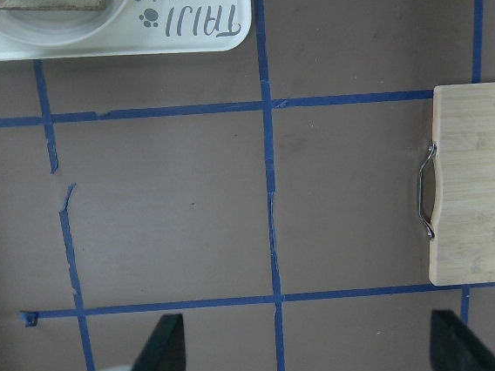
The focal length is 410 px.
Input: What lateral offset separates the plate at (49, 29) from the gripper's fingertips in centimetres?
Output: Should be 25.3 centimetres to the left.
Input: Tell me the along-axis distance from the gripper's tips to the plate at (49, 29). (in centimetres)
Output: Approx. 29.1 centimetres.
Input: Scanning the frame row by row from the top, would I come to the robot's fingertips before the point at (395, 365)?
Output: Yes.
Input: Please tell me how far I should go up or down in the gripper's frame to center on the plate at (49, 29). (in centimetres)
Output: 18.2 centimetres up in the tool frame.
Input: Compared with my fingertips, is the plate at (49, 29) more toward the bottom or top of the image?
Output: The plate at (49, 29) is closer to the top edge than the fingertips.
